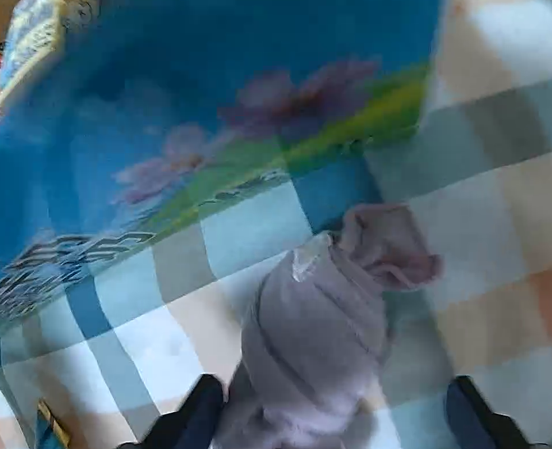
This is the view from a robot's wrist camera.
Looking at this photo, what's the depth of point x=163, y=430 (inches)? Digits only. 3.0
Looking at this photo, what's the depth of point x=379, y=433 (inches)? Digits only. 4.3
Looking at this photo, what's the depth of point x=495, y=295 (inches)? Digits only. 4.0
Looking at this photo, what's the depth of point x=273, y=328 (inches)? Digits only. 4.0
